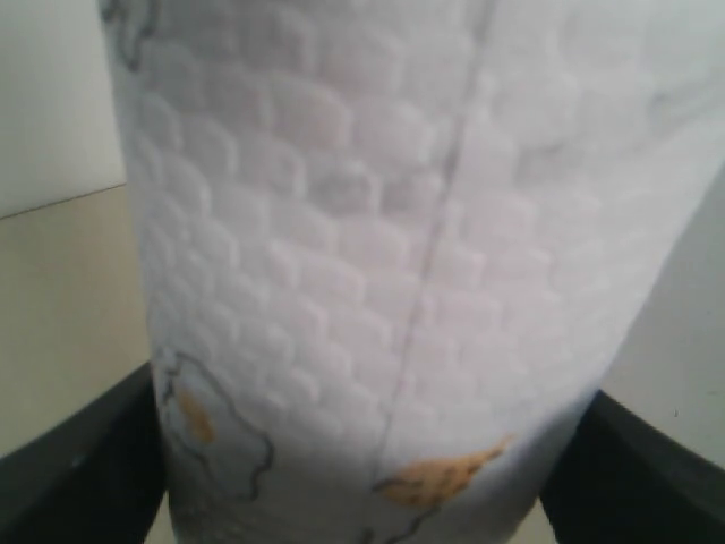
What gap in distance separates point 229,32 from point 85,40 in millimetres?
601

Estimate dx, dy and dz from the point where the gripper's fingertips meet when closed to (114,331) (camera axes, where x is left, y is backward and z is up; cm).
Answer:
(21.1, -36.3, -4.0)

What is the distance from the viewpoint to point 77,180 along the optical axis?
0.638m

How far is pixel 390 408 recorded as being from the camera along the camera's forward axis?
65 millimetres

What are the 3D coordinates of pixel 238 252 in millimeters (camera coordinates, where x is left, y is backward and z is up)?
(13, -59, 0)

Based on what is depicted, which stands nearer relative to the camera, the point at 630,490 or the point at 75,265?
the point at 630,490

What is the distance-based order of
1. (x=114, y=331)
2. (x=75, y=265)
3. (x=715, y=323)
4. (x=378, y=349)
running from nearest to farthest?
(x=378, y=349) < (x=715, y=323) < (x=114, y=331) < (x=75, y=265)

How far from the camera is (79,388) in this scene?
434mm

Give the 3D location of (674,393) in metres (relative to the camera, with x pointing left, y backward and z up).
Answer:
(-0.232, -0.418, -0.108)

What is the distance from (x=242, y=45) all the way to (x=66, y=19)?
58.8cm

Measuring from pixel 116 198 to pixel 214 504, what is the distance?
0.633 meters

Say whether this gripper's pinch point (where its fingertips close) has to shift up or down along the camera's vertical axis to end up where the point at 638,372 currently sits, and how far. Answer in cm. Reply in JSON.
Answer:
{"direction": "down", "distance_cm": 6.4}

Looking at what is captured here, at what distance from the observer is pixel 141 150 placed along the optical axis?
0.060 meters

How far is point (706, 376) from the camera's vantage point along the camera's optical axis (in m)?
0.393

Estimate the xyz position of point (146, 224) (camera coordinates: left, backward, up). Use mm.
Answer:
(25, -65, 3)

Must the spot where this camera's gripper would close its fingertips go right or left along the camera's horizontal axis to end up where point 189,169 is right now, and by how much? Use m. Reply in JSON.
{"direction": "left", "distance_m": 0.017}

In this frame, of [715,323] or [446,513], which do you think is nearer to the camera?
[446,513]

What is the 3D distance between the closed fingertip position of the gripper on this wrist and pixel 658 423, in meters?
0.406

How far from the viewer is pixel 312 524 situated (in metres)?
0.062

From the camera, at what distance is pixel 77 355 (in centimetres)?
46.0

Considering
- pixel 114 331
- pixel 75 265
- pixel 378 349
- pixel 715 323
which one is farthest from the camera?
pixel 75 265

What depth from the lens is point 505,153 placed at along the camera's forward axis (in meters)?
0.051

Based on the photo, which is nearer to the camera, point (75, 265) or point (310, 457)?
point (310, 457)

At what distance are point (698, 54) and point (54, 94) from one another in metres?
0.635

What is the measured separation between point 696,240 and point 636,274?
353mm

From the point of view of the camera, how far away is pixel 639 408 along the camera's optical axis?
446 mm
